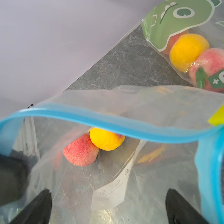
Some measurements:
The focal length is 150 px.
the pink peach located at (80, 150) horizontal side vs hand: Left
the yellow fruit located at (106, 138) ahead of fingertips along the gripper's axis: 16.5 cm
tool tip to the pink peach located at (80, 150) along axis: 17.4 cm
